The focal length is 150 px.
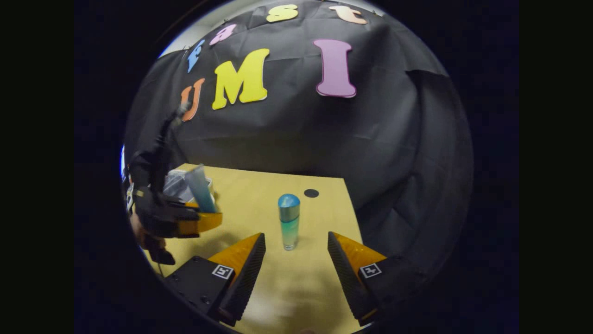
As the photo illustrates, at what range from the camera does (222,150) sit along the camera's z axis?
69.9 cm

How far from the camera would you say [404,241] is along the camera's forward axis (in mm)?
621

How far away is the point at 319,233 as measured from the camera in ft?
1.15

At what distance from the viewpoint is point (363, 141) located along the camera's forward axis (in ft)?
1.90

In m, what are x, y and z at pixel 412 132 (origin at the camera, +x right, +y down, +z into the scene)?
(0.565, -0.207, 0.542)

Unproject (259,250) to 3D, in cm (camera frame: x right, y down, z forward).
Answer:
(-3.8, 8.7, 11.2)

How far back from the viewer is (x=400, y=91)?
0.46 metres

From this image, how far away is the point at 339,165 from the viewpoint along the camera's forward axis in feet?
2.12

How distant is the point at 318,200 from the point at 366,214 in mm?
486

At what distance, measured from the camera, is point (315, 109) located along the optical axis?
20.92 inches

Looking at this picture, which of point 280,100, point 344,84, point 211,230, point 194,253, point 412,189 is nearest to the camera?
point 194,253

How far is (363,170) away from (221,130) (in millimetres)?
742

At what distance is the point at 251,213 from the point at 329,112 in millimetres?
506

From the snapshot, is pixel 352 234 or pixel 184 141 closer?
pixel 352 234

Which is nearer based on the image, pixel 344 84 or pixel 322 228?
pixel 322 228

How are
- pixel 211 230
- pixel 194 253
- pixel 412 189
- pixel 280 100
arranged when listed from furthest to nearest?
1. pixel 412 189
2. pixel 280 100
3. pixel 211 230
4. pixel 194 253

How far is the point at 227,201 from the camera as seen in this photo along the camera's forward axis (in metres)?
0.47

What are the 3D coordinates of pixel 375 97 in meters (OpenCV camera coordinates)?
(0.325, -0.351, 0.489)

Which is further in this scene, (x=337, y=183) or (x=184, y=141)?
(x=184, y=141)

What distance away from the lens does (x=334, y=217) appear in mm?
411

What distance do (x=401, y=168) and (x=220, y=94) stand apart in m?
1.03

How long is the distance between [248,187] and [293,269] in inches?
16.21

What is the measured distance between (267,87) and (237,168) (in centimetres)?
49.5
